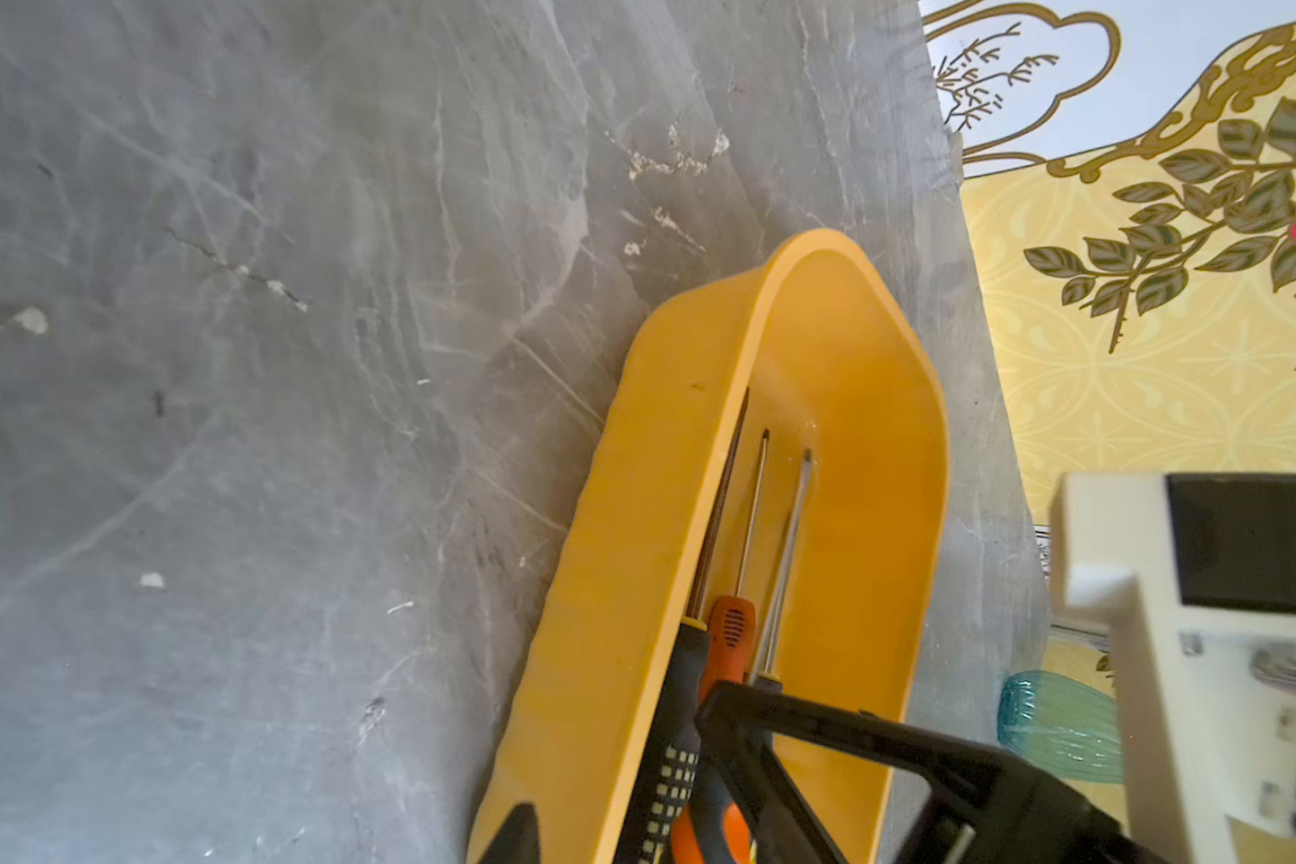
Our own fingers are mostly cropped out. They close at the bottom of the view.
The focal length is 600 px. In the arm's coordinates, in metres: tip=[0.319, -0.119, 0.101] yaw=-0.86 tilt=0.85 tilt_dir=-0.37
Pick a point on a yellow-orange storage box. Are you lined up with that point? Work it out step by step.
Yellow-orange storage box: pixel (594, 628)
Spot straight below the gripper: (385, 669)
Gap right in the picture ≈ 0.045 m
Gap up in the picture ≈ 0.009 m
Picture right, in the arm's axes = (cos(yaw), sin(yaw)) = (cos(-0.86), sin(-0.86)) = (0.652, -0.758)
Picture up, in the arm's axes = (-sin(yaw), cos(yaw)) = (0.758, 0.652)
Move = gap right · picture right + gap up · picture up = 0.045 · (0.652, -0.758) + 0.009 · (0.758, 0.652) = (0.036, -0.028) m
New position = tip + move = (0.319, -0.119) + (0.036, -0.028) = (0.355, -0.147) m
Distance to move = √(0.036² + (-0.028)²) = 0.046 m
Lined up (within 0.02 m)? 0.046 ≥ 0.02, so no
